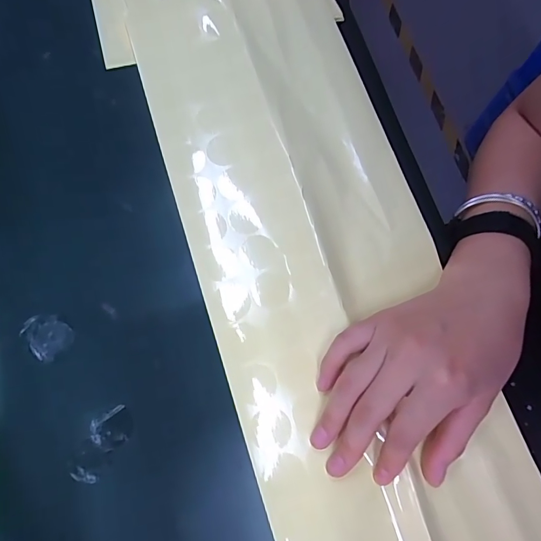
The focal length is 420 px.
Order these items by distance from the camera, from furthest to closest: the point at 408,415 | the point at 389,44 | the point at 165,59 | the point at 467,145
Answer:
the point at 389,44, the point at 467,145, the point at 165,59, the point at 408,415

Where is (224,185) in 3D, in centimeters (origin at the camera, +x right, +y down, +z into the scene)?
(-3.2, -6.0, 29.4)

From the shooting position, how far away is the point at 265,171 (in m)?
0.30

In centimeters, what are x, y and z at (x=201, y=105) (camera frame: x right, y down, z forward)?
(-5.2, -12.4, 31.3)

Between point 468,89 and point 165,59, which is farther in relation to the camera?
point 468,89

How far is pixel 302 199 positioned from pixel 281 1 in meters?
0.19

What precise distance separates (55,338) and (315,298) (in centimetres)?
16.4

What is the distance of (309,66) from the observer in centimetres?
33.0

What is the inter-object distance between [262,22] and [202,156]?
0.13 meters

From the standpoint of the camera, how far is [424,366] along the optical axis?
218mm

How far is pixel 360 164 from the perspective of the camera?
1.000ft

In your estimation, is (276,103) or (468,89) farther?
(468,89)

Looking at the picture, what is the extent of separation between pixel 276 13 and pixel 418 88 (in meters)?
1.44

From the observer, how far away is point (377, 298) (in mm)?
274

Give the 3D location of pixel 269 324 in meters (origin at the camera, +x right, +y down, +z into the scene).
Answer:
(-0.001, 0.035, 0.267)

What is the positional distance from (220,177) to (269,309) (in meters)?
0.10

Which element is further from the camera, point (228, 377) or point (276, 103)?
point (276, 103)

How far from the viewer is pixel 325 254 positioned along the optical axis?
0.907 feet

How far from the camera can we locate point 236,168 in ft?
0.98

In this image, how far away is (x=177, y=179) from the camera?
29.5cm

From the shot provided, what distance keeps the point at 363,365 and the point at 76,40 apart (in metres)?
0.33

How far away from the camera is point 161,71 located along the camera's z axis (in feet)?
1.06

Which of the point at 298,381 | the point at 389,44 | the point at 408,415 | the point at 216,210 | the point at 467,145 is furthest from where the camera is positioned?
the point at 389,44
